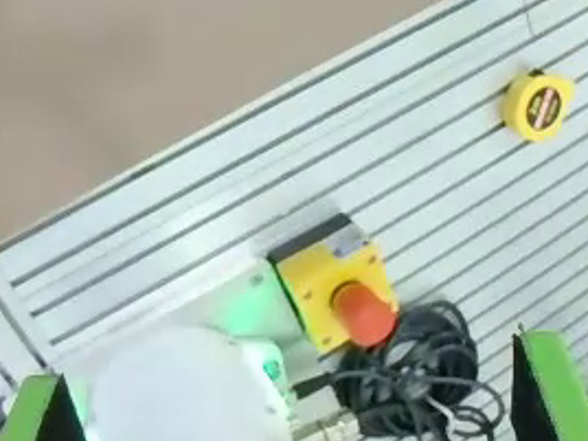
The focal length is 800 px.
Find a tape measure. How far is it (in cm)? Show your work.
Location: (536, 97)
Endpoints: (522, 135), (548, 75)
Size in the image = sqrt((548 - 522)^2 + (135 - 75)^2) = 65 px
Actual size ≈ 5.7 cm
Depth = focal length * actual size / size in the image = 800 * 5.7 / 65 = 70.2 cm
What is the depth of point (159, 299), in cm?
61.2
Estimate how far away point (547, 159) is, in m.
0.72
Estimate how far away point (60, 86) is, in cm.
38.9
